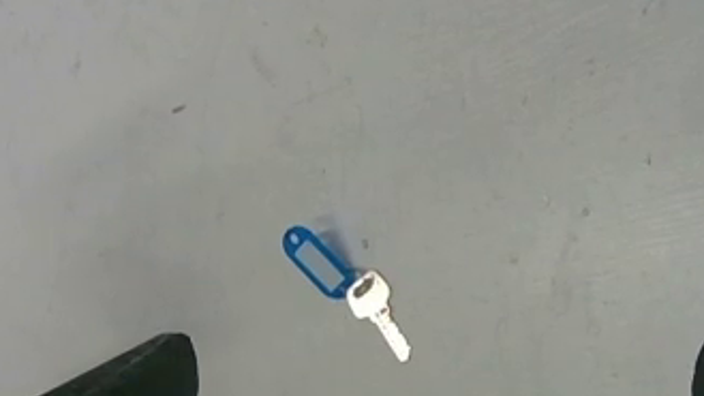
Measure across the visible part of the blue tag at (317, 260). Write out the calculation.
True size ≈ 4.7 cm
Edges: (287, 230), (346, 289)
Size in pixels = √((346 − 287)² + (289 − 230)²) = 83 px
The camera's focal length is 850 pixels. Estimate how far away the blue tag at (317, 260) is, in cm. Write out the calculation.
Distance = focal length × true size / size in pixels = 850 × 4.7 / 83 = 48.1 cm
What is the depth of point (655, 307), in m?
0.373
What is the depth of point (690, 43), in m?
0.369
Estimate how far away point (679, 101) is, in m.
0.370
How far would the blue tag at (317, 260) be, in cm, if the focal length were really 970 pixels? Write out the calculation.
Distance = focal length × true size / size in pixels = 970 × 4.7 / 83 = 54.9 cm
